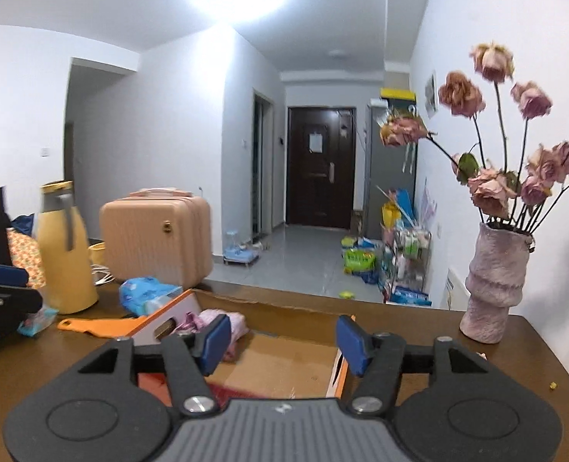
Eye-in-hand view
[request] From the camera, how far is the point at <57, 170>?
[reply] Approx. 219.6 centimeters.
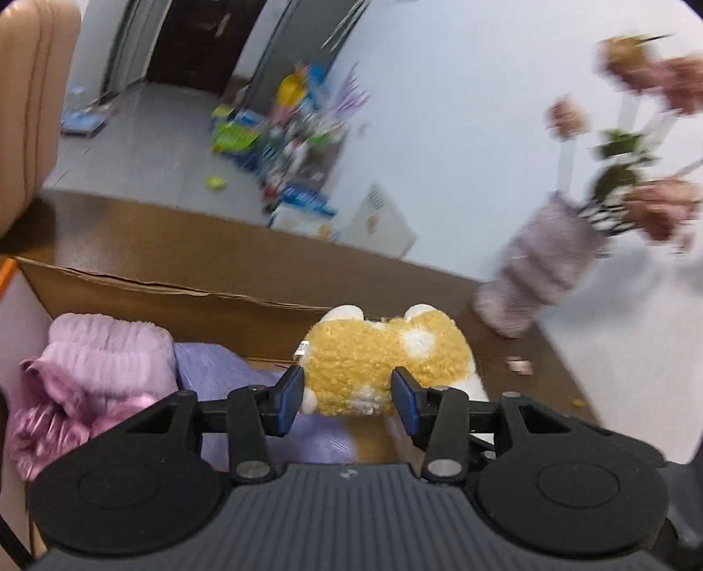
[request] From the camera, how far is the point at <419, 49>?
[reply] Approx. 122.4 centimeters.
